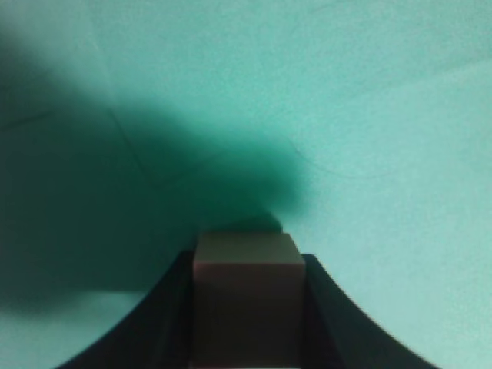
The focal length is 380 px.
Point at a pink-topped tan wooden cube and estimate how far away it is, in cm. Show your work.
Pixel: (248, 277)
Endpoints: (194, 300), (302, 300)
Span in the image = 302 - 194 = 108 px
Real span ≈ 2.8 cm
Depth = focal length × real span / span in the image = 380 × 2.8 / 108 = 9.9 cm
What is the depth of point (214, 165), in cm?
11.4
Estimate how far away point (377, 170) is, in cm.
11.9
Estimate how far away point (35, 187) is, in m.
0.112
